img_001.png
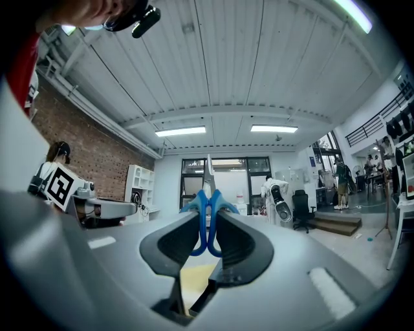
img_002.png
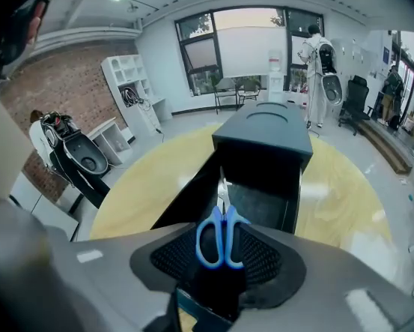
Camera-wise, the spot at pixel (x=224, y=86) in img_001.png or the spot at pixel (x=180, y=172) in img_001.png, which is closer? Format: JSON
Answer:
{"result": "spot at pixel (x=224, y=86) in img_001.png"}
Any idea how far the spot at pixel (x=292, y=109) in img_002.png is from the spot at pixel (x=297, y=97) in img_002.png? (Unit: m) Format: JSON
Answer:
{"result_m": 2.78}
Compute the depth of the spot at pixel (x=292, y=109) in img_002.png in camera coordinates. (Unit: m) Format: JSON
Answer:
{"result_m": 0.20}
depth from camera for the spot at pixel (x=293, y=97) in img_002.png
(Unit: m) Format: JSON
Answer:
{"result_m": 1.86}
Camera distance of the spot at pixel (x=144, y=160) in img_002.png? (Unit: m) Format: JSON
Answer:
{"result_m": 0.30}
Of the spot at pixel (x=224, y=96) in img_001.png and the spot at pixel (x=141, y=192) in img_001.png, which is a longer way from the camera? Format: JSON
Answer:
{"result": "spot at pixel (x=141, y=192) in img_001.png"}
